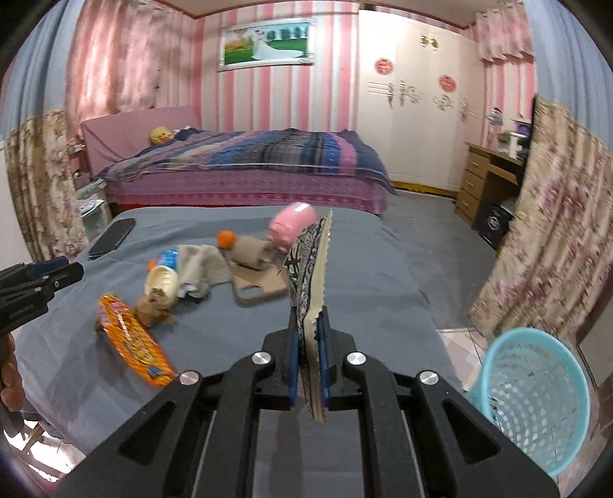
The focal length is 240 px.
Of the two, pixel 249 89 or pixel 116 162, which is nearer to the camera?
pixel 116 162

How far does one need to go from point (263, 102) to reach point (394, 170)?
1945mm

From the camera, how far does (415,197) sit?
2.319 m

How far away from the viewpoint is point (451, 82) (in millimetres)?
1774

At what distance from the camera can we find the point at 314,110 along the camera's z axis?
2720 mm

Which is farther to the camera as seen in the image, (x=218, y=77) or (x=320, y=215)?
(x=218, y=77)

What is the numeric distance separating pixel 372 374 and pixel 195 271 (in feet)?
0.958

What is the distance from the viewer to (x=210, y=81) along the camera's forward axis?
251.7 cm

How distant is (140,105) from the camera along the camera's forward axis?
1.735 metres

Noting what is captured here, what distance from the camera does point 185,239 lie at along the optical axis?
1.426 feet

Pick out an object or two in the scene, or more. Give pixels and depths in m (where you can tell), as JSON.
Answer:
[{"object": "dark patterned snack packet", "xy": [309, 264], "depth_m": 0.119}, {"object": "light blue mesh trash basket", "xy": [536, 398]}, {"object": "wrapper", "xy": [133, 341], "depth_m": 0.203}]

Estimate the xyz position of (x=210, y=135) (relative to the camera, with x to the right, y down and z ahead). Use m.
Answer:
(-1.270, -1.524, 2.643)

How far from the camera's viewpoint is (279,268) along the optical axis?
0.365m

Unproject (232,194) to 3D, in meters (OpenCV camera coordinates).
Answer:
(-0.438, -0.333, 1.311)

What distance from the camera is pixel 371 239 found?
44.7 cm

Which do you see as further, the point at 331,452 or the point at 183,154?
the point at 183,154

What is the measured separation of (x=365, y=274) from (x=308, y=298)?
265 millimetres

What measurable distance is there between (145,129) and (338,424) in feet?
9.323
